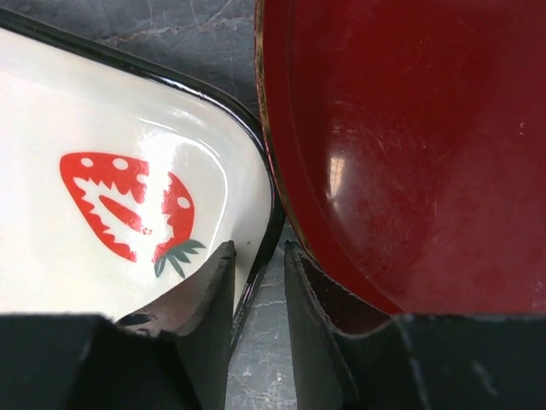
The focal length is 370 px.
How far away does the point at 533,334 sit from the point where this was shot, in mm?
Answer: 34 mm.
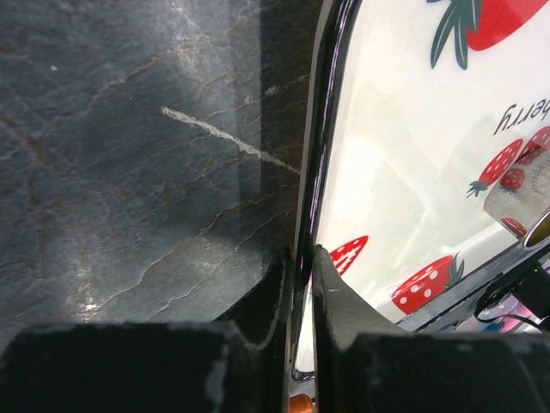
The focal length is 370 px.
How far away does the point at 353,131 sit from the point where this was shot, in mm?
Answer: 121 mm.
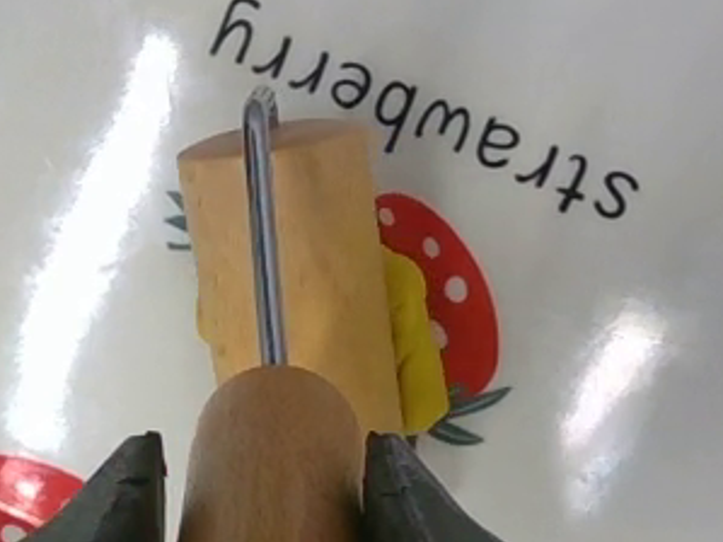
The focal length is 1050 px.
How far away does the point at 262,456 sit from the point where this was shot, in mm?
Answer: 133 mm.
